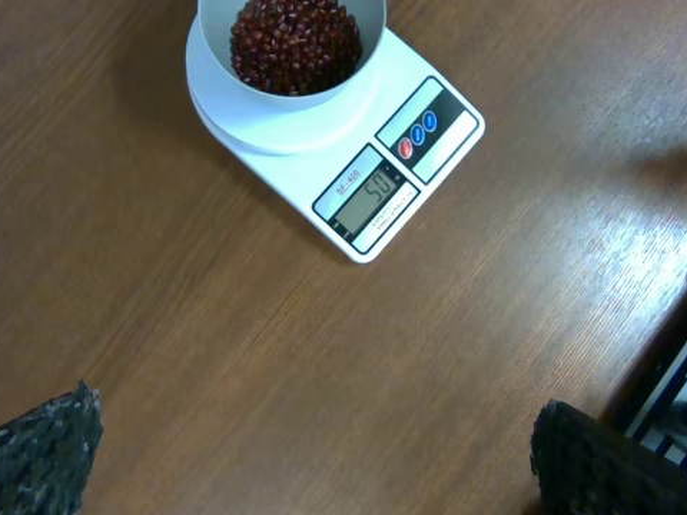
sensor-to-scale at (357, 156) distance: 35.2 centimeters
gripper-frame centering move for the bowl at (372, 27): right 3.3 centimeters, up 7.5 centimeters
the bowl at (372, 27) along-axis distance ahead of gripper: 27.7 centimeters
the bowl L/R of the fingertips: right
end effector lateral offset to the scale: right 2.5 centimeters
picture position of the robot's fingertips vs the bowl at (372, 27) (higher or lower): lower
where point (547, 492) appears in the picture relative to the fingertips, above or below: below
